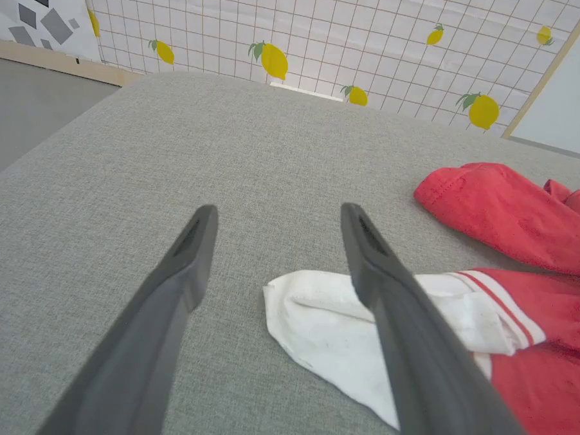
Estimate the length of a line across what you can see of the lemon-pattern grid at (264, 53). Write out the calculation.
Actual size ~ 124.3 cm
Endpoints: (99, 53), (557, 53)
Apparent size = 557 - 99 = 458 px
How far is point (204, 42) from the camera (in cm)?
88.3
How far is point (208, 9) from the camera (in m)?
0.823
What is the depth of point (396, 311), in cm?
6.7
